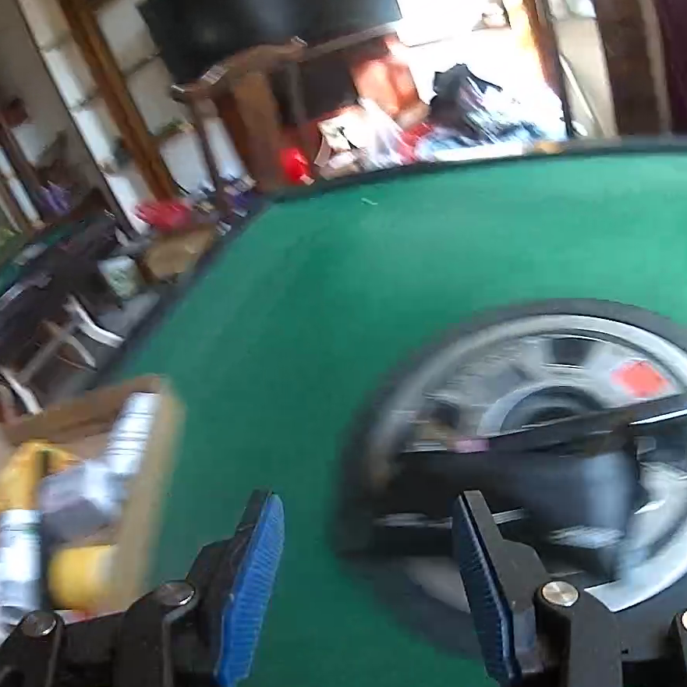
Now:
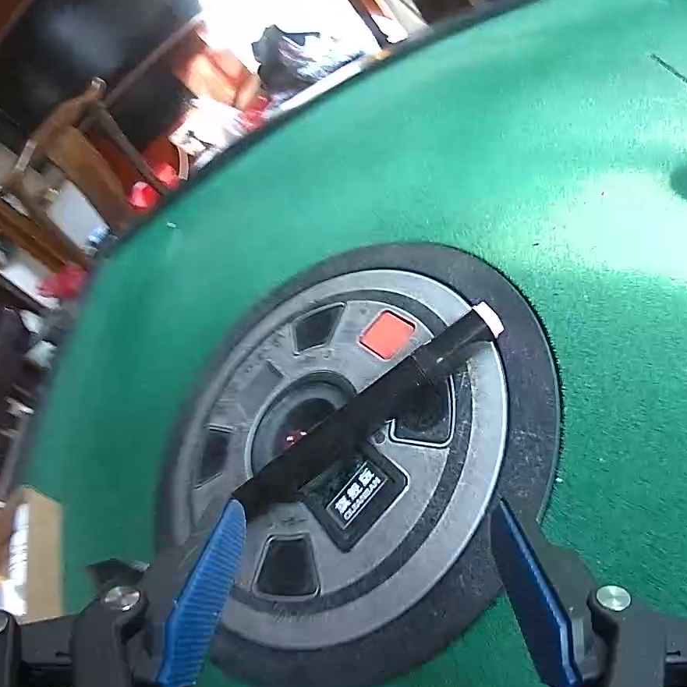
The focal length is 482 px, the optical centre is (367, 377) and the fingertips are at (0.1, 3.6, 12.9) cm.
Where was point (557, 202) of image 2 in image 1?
out of view
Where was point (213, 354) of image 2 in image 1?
[439, 334]
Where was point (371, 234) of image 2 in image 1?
[618, 293]
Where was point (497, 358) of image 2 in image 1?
out of view
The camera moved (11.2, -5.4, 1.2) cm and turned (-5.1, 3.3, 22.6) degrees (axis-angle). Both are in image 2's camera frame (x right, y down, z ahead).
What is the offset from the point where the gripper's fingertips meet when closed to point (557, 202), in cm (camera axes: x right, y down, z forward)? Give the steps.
Match in image 1: out of view, so can't triangulate
Depth ≈ 21.1 cm
Right of the camera ≈ 9.3 cm
Down from the camera ≈ -8.6 cm
From the fingertips = (right, down, depth) − fingertips = (9.3, -8.6, 21.1) − (0.1, 3.6, 12.9) = (9.2, -12.2, 8.2) cm
Is that point where the fingertips would close? no
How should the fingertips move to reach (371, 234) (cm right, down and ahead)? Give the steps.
Match in image 1: (618, 293)
Lens distortion: too large to triangulate
Depth ≈ 27.8 cm
Right of the camera ≈ 0.3 cm
Down from the camera ≈ -8.5 cm
From the fingertips = (right, down, depth) − fingertips = (0.3, -8.5, 27.8) − (0.1, 3.6, 12.9) = (0.2, -12.1, 14.9) cm
Is that point where the fingertips would close? no
